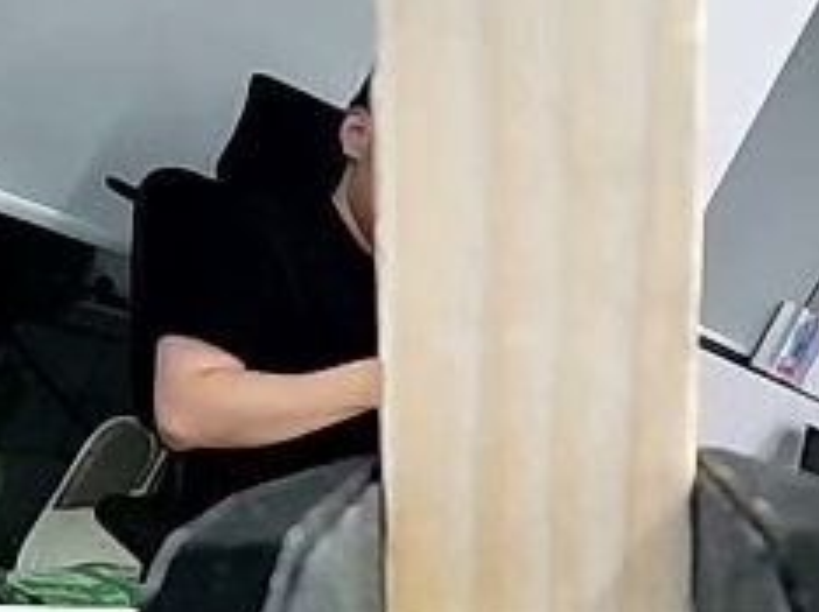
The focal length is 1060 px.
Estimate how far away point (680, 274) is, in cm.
9.7
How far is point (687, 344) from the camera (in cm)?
9.7
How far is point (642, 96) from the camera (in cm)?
9.4
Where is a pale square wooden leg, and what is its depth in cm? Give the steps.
Position in the image: (519, 43)
Endpoints: (379, 185), (698, 185)
Span in pixels = 698 - 379 = 319 px
True span ~ 2.9 cm
Distance from the camera = focal length * true span / span in pixels = 1060 * 2.9 / 319 = 9.6 cm
